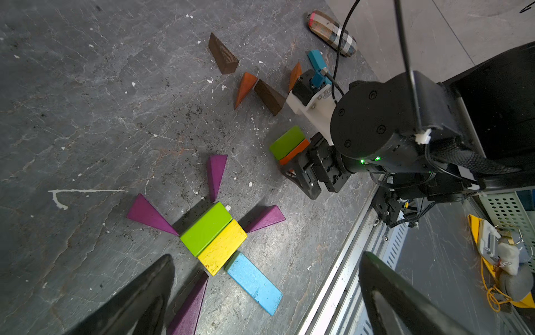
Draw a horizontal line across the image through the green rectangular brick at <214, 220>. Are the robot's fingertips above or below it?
In the image, the robot's fingertips are below the green rectangular brick at <214, 220>.
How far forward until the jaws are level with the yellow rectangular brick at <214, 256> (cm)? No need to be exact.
Roughly 9 cm ahead of the tips.
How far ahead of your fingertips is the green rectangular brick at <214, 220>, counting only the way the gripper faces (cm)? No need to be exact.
12 cm forward.
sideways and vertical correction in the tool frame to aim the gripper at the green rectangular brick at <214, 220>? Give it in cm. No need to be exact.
Move 7 cm left and 8 cm down.
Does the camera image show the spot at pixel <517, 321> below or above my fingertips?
In the camera image, the spot at pixel <517, 321> is below the fingertips.
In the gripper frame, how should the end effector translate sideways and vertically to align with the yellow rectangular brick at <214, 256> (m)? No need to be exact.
Shift 0.06 m left and 0.11 m down.
